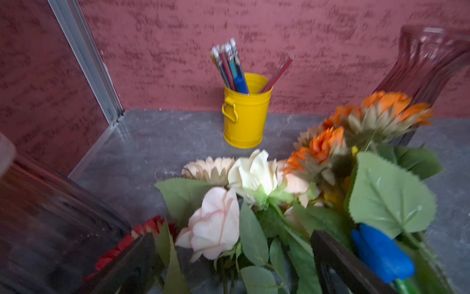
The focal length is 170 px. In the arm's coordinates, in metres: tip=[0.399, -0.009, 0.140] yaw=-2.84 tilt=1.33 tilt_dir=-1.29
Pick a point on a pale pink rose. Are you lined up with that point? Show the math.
Pale pink rose: pixel (216, 221)
Where the gripper would land if lowered straight down: (226, 288)
Gap right in the picture ≈ -0.012 m
Gap up in the picture ≈ 0.037 m
Picture right, in the arm's axes = (cos(yaw), sin(yaw)) = (cos(-2.84), sin(-2.84)) = (-0.955, -0.297)
Picture up, in the arm's axes = (-sin(yaw), cos(yaw)) = (0.297, -0.955)
Move = gap right * picture right + gap up * picture up = -0.012 * (-0.955, -0.297) + 0.037 * (0.297, -0.955) = (0.022, -0.032) m
Target = tip + move = (0.399, -0.009) + (0.022, -0.032) = (0.421, -0.041) m
Distance to move = sqrt(0.022^2 + (-0.032)^2) = 0.039 m
Lined up (within 0.02 m)? 0.039 >= 0.02, so no
